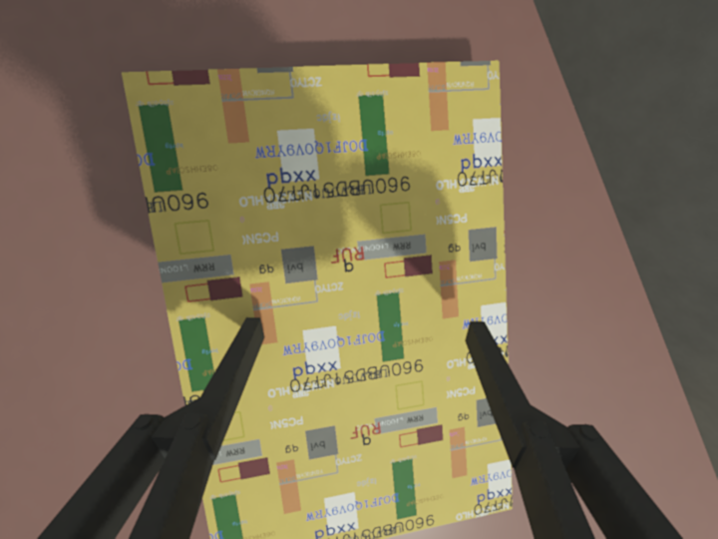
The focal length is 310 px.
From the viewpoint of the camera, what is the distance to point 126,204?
153 millimetres

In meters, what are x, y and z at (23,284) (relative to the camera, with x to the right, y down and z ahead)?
(-0.165, 0.008, 0.151)

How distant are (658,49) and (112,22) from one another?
1.932 ft

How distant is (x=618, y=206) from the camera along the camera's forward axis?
0.564m

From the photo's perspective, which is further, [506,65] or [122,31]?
[506,65]

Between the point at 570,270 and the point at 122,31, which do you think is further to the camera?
the point at 570,270

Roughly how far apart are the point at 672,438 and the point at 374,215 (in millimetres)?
275

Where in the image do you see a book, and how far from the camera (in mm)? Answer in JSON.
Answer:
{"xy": [335, 284], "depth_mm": 149}

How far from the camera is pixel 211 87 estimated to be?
13.1 centimetres

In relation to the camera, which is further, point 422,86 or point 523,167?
point 523,167

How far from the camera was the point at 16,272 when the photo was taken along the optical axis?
15.0 centimetres

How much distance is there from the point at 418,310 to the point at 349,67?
118 millimetres

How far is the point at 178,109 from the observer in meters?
0.130

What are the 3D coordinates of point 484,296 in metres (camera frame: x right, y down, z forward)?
(0.065, 0.014, 0.161)

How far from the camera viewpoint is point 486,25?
167mm

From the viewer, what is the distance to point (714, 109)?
381mm

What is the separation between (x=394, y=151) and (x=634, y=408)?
24.2 cm

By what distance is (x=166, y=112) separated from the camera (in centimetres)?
13.0
